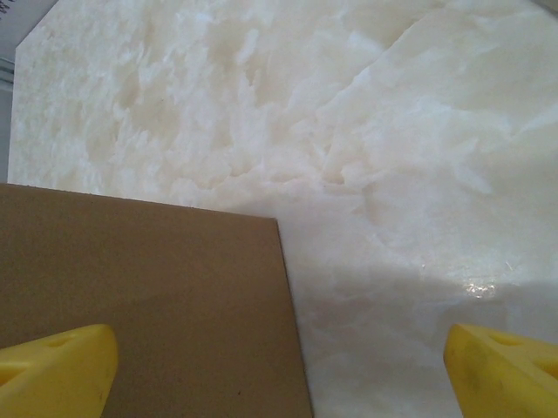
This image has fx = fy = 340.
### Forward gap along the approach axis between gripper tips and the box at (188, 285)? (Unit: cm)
4.7 centimetres

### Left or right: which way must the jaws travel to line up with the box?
Left

